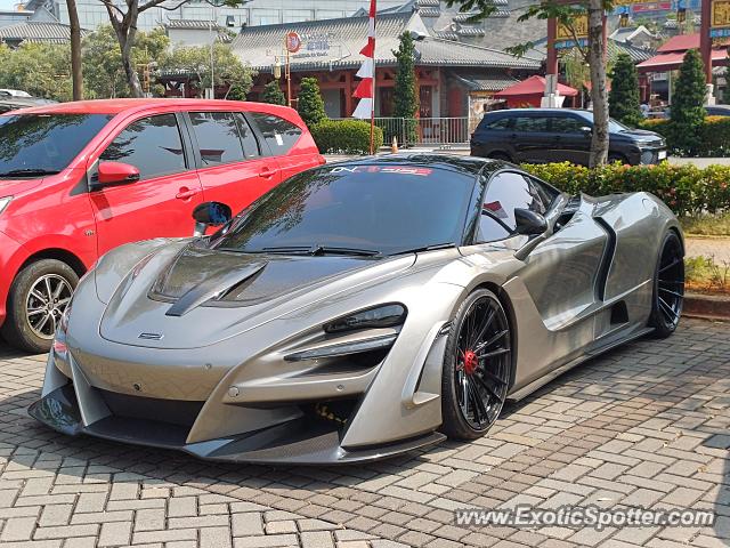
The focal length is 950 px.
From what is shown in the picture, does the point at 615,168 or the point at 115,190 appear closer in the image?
the point at 115,190

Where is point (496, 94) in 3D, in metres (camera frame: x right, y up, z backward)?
(5.90, 8.05, -42.44)

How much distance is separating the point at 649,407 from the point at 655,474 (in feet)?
3.42

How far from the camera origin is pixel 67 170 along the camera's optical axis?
22.5 ft

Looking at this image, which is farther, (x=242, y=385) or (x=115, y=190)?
(x=115, y=190)

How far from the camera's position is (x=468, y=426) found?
4.46 m

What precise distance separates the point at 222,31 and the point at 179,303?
57541mm

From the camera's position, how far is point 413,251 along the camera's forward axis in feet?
15.6

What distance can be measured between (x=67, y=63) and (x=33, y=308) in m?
49.4

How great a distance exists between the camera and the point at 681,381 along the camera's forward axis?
5.66m

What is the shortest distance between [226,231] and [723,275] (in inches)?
180

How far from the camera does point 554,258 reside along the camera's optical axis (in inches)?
213

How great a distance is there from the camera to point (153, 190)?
24.1 feet

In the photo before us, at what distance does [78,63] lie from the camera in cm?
1570

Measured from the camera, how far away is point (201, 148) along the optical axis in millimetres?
7871

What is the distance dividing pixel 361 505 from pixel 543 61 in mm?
48689

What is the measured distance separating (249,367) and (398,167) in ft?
6.33

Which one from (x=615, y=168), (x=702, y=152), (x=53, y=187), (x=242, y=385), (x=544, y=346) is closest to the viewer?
(x=242, y=385)

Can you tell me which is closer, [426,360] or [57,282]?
[426,360]

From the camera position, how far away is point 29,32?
75.9 meters

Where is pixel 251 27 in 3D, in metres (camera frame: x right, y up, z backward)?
(-6.69, 14.49, -55.84)

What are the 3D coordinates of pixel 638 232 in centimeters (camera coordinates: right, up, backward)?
(183, 28, -636)

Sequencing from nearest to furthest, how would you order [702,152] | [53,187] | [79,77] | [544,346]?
[544,346]
[53,187]
[79,77]
[702,152]
